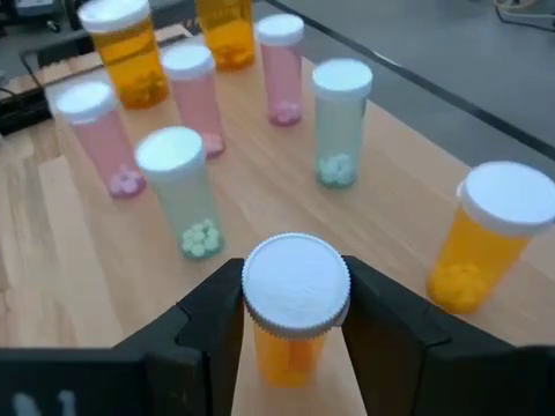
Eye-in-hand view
width across the white cap seen at (294, 270):
0.025 m
farther from lens, the white-capped pink bottle seen at (86, 104) or the white cap seen at (294, 270):
the white-capped pink bottle
